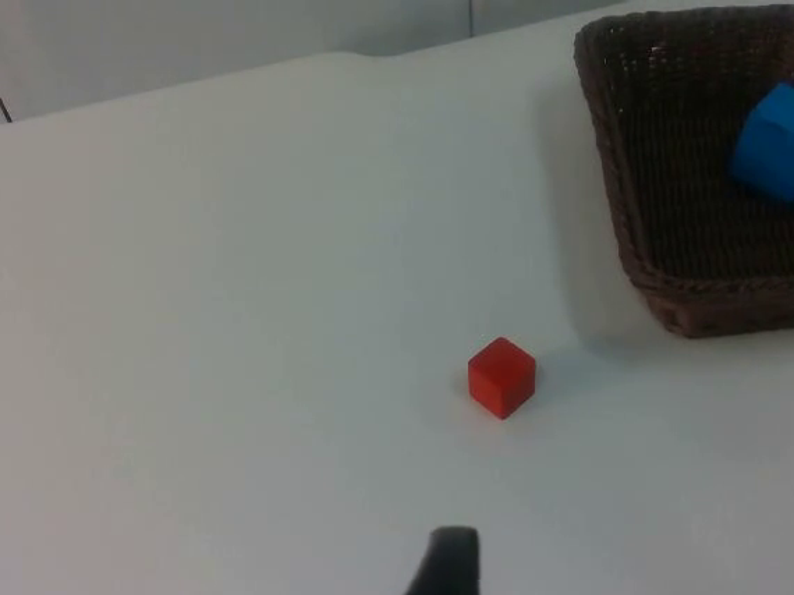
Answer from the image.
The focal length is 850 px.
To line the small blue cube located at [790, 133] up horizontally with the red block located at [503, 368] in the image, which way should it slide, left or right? Left
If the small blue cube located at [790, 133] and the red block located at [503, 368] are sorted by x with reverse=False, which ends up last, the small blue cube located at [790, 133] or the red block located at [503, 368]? The small blue cube
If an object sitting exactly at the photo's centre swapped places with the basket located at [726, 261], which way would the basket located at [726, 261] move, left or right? Left
